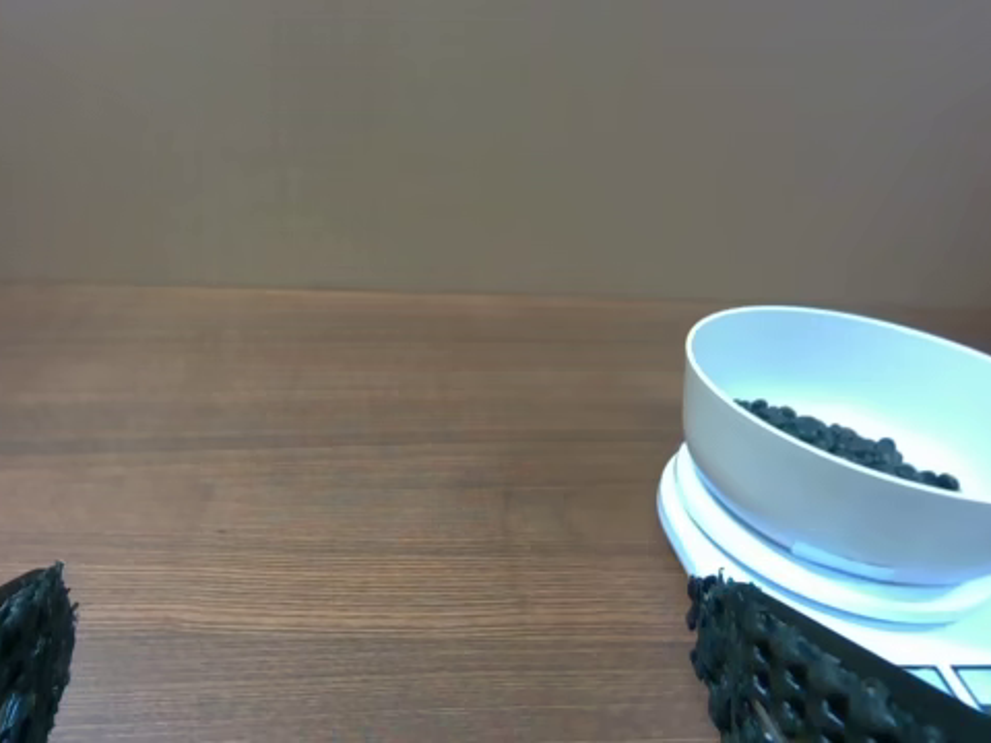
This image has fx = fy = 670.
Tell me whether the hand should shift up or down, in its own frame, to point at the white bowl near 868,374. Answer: down
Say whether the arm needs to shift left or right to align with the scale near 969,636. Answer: right
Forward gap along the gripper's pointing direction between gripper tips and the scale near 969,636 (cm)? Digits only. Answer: 13.1
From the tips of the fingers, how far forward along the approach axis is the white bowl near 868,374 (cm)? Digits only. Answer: 25.9
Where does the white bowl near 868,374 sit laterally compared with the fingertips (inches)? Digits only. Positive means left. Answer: -10.2
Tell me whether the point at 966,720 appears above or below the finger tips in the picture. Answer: below
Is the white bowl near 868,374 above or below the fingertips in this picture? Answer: above
